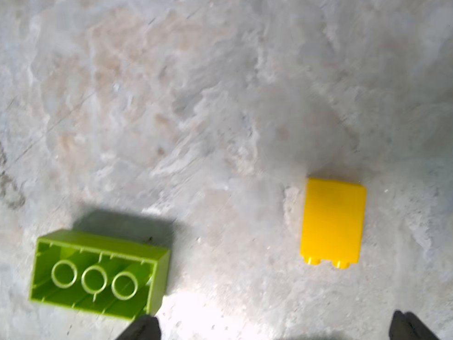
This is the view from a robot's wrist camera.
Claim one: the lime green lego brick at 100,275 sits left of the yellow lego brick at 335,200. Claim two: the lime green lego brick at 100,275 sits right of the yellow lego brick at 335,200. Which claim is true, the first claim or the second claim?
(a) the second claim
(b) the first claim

(b)

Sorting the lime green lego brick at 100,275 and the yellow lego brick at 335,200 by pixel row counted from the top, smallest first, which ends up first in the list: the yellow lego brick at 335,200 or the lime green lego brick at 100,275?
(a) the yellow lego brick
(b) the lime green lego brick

(a)

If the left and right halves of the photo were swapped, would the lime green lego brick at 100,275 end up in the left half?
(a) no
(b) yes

(a)

